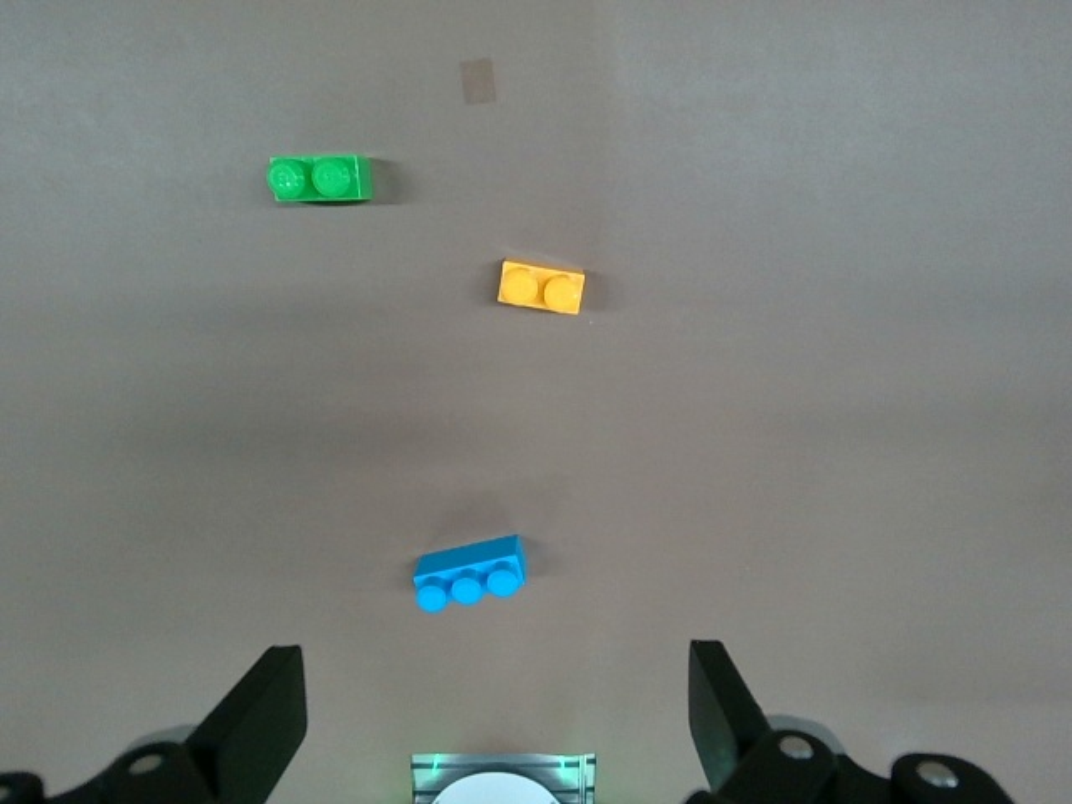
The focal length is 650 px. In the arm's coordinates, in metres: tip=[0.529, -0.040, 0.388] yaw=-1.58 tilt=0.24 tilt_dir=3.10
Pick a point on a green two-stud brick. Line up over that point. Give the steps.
Green two-stud brick: at (340, 176)
Going straight down, the gripper lands at: (530, 329)
Gap right in the image ≈ -0.128 m
Gap up in the image ≈ 0.123 m
Image right, in the arm's axes = (cos(yaw), sin(yaw)) = (cos(-1.58), sin(-1.58)) = (-0.009, -1.000)
Image up, in the arm's axes = (-sin(yaw), cos(yaw)) = (1.000, -0.009)
Move = gap right × image right + gap up × image up = -0.128 × (-0.009, -1.000) + 0.123 × (1.000, -0.009) = (0.124, 0.127) m
Goal = tip + move = (0.529, -0.040) + (0.124, 0.127) = (0.653, 0.087) m
Length of the move = √(0.124² + 0.127²) = 0.177 m
Lined up before moving (within 0.02 m)? 0.177 ≥ 0.02, so no
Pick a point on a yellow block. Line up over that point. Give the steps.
Yellow block: at (526, 285)
Going straight down, the gripper lands at: (530, 329)
Gap right in the image ≈ 0.000 m
Gap up in the image ≈ 0.042 m
Image right, in the arm's axes = (cos(yaw), sin(yaw)) = (cos(-1.58), sin(-1.58)) = (-0.009, -1.000)
Image up, in the arm's axes = (-sin(yaw), cos(yaw)) = (1.000, -0.009)
Move = gap right × image right + gap up × image up = 0.000 × (-0.009, -1.000) + 0.042 × (1.000, -0.009) = (0.042, 0.000) m
Goal = tip + move = (0.529, -0.040) + (0.042, 0.000) = (0.571, -0.040) m
Length of the move = √(0.042² + 0.000²) = 0.042 m
Lined up before moving (within 0.02 m)? 0.042 ≥ 0.02, so no
